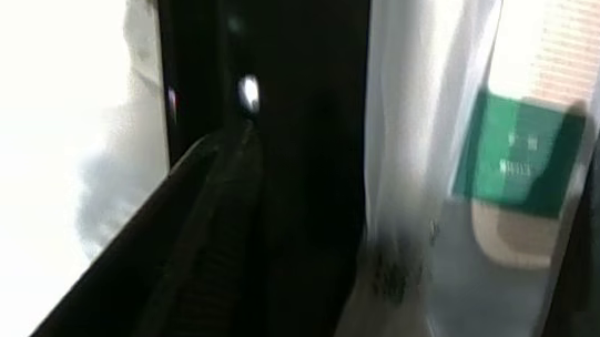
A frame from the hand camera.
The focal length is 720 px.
Q: How far apart, point to point, are the green label at column 525, row 156 and the translucent white packet at column 429, row 101? Use a full sentence.
A: The segment joining the green label at column 525, row 156 and the translucent white packet at column 429, row 101 has a length of 1.2 inches.
Q: If you measured straight from the spot at pixel column 531, row 201 to the spot at pixel column 577, row 162 with a ruler, what would you get? Use a full sentence.
A: The estimated distance from the spot at pixel column 577, row 162 to the spot at pixel column 531, row 201 is 0.6 inches.
Q: Please identify which of the spot at pixel column 82, row 38 and the spot at pixel column 273, row 30 is nearest the camera. Use a full sentence.
A: Looking at the spot at pixel column 82, row 38 and the spot at pixel column 273, row 30, the camera sits closer to the spot at pixel column 273, row 30.
